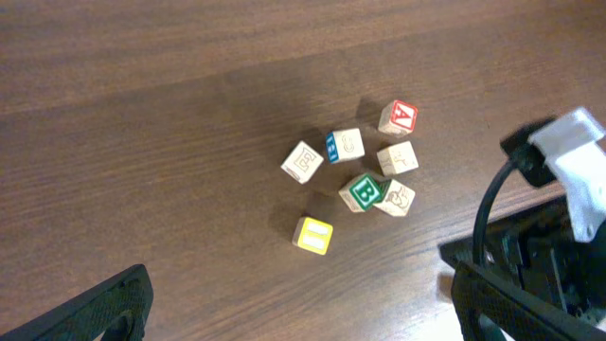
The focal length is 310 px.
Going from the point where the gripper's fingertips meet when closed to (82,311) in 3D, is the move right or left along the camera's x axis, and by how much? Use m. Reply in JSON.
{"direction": "left", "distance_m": 0.047}

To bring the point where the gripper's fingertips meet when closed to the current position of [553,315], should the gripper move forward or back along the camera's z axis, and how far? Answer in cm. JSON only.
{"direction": "back", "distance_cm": 2.9}

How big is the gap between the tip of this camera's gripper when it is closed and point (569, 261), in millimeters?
186

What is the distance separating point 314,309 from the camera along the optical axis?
0.324 m

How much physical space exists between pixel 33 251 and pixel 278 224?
227mm

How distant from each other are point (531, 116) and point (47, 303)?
0.611m

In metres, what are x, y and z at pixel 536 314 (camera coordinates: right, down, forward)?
(0.050, 0.031, 0.066)

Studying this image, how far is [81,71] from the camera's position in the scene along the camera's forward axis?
0.312 m

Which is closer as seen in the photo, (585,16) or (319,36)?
(319,36)

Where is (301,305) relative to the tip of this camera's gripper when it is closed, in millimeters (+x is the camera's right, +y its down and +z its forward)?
(-2, 107, 226)

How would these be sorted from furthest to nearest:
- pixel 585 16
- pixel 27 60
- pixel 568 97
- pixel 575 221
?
pixel 585 16 > pixel 568 97 > pixel 27 60 > pixel 575 221

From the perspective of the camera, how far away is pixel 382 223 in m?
0.357

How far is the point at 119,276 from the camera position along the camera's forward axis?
0.081m

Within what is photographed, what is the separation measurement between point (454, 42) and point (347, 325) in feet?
1.297

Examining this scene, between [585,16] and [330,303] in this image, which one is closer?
[330,303]

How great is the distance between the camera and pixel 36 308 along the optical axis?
27.1 cm

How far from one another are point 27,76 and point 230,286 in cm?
28.9

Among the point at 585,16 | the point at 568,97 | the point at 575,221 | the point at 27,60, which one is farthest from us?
the point at 585,16

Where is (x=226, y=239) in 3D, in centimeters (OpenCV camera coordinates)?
(-8.0, 7.0, 31.7)

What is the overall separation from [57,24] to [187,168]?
0.201m

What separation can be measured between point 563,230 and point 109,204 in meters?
0.367

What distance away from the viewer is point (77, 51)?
31.5 centimetres

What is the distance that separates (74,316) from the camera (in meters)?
0.064

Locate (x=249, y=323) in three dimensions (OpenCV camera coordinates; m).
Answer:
(-0.055, 0.153, 0.308)

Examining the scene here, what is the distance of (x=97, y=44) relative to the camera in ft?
1.051

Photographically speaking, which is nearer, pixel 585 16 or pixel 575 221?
pixel 575 221

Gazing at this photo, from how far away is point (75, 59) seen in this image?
0.313m
